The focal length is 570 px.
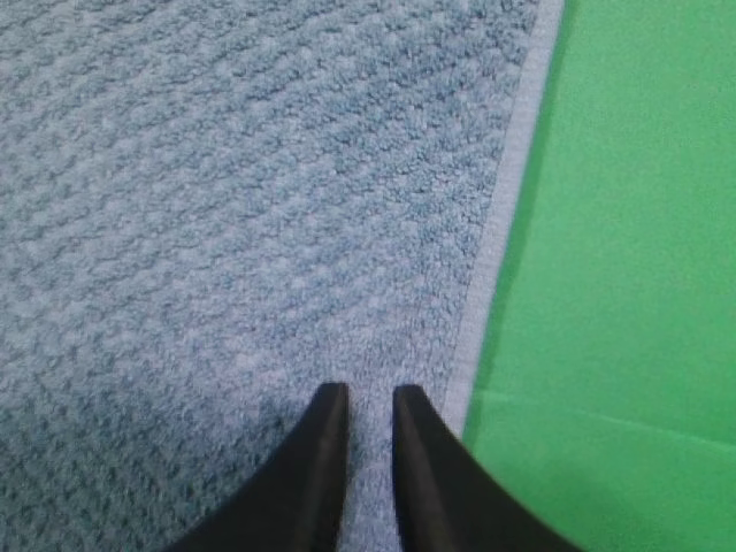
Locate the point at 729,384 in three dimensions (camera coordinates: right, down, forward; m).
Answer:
(0.108, 0.037, 0.171)

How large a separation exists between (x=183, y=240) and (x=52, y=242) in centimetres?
4.1

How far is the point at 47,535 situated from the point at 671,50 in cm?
24.2

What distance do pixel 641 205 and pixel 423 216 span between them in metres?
0.065

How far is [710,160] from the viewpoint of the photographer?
0.170 m

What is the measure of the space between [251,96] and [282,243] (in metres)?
0.047

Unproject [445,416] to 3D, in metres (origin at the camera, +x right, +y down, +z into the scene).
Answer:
(0.024, 0.048, 0.175)

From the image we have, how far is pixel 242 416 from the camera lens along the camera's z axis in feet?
0.580

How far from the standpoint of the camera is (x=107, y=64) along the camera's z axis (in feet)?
0.584

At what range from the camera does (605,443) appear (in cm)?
17.4

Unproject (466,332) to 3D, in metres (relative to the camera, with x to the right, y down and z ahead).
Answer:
(0.030, 0.022, 0.175)

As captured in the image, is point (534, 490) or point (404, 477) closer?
point (404, 477)

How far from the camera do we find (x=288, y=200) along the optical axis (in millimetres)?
176

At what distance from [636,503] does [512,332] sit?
0.064 metres

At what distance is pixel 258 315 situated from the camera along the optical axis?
177 millimetres

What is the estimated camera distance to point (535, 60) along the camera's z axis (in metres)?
0.171

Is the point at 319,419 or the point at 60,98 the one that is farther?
the point at 60,98

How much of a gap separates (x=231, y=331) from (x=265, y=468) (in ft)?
0.322

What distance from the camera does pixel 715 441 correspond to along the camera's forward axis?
17.2 centimetres

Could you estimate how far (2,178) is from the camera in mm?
181

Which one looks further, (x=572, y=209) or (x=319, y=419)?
(x=572, y=209)
